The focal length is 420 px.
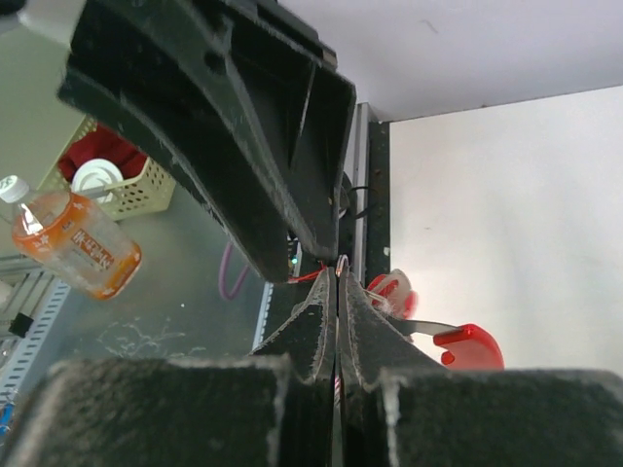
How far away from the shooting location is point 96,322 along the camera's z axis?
2.008 feet

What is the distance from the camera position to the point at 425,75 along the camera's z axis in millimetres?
683

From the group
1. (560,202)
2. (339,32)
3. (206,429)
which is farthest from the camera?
(339,32)

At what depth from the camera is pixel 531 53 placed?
0.626 meters

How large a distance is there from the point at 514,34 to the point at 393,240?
0.375 m

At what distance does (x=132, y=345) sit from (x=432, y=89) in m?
0.605

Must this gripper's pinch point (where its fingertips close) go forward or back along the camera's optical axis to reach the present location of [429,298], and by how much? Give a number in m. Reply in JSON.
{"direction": "forward", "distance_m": 0.330}

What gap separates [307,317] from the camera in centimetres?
10.0

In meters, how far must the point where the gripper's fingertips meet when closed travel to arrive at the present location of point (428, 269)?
0.380

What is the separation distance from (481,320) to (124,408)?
0.465 m

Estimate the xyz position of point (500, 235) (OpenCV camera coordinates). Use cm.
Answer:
(23.3, 0.3, 49.9)

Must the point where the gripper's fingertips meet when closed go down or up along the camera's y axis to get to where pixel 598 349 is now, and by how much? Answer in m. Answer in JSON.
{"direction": "down", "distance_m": 0.097}

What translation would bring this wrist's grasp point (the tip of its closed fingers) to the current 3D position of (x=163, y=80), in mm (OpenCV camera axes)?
(-70, -80, 28)

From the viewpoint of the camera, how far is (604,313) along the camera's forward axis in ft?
1.331

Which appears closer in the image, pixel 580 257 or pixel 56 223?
pixel 580 257

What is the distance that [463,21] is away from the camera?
606 millimetres

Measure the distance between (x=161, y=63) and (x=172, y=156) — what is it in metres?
0.037

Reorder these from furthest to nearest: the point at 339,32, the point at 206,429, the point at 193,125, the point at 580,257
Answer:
the point at 339,32 → the point at 580,257 → the point at 193,125 → the point at 206,429

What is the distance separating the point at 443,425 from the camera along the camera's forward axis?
0.030 meters

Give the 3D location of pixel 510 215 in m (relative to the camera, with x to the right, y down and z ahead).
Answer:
(0.252, -0.023, 0.512)

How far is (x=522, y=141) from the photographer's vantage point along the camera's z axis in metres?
0.579

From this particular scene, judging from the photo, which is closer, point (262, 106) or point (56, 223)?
point (262, 106)

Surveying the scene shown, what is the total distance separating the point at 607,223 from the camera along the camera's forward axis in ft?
1.517

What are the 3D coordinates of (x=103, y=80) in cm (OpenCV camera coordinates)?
(-8.0, -5.9, 16.8)

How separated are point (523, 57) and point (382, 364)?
0.712 meters

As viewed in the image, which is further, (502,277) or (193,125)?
(502,277)

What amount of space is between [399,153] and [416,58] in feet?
0.531
